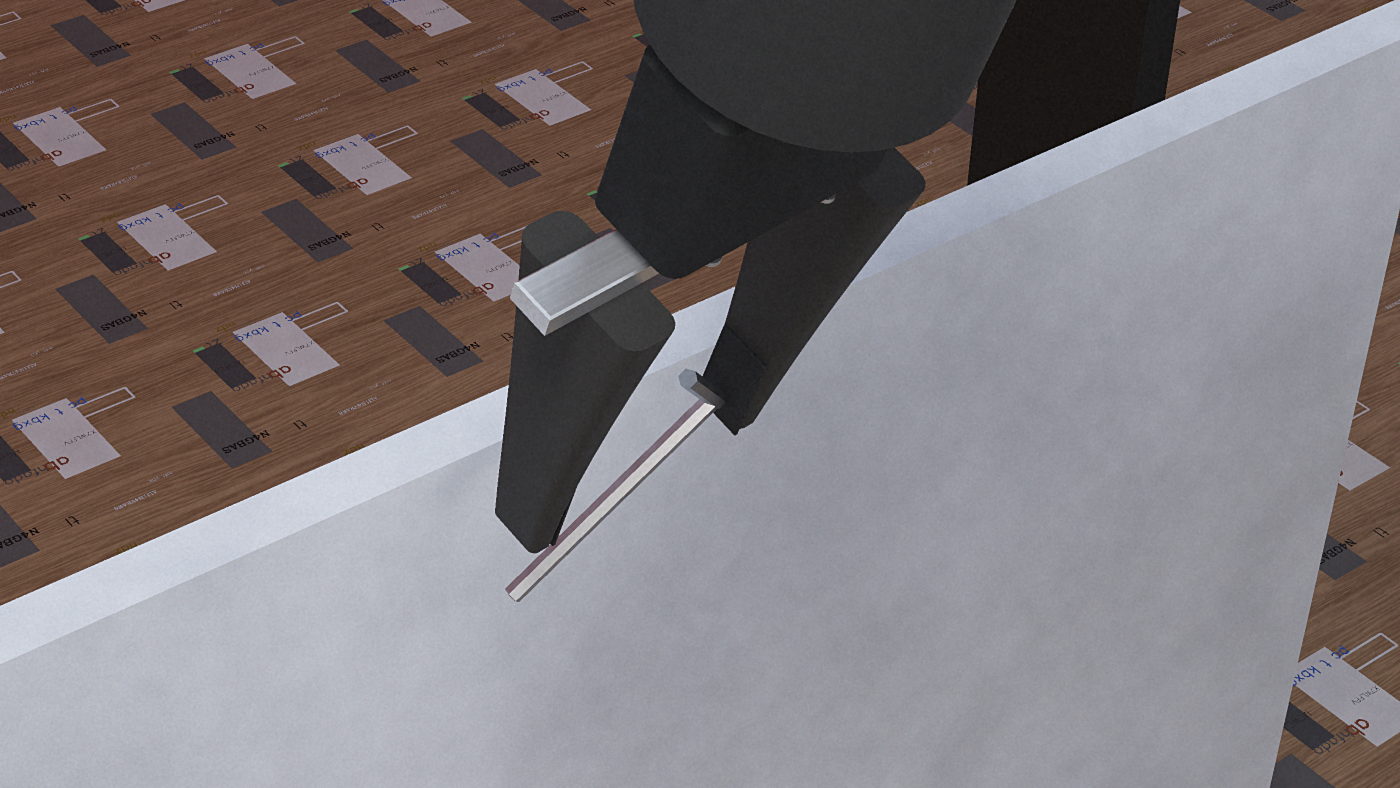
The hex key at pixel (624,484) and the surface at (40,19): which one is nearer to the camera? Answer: the hex key at pixel (624,484)
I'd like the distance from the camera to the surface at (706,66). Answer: roughly 491 mm
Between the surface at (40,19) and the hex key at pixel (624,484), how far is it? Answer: roughly 2264 mm
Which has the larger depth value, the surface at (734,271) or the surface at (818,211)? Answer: the surface at (734,271)
